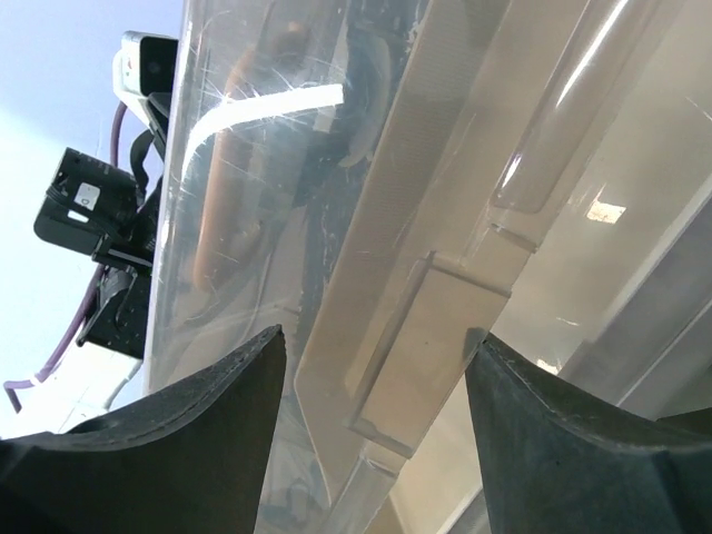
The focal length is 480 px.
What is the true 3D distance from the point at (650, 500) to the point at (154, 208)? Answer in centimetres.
about 39.8 centimetres
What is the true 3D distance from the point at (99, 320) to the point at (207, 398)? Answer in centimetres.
about 35.8 centimetres
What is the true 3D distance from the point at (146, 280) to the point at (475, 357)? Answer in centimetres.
about 33.6 centimetres
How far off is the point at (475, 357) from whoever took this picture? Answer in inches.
about 5.0 inches
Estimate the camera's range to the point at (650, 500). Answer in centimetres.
about 5.0 centimetres
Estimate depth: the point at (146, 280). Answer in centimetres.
about 39.5 centimetres
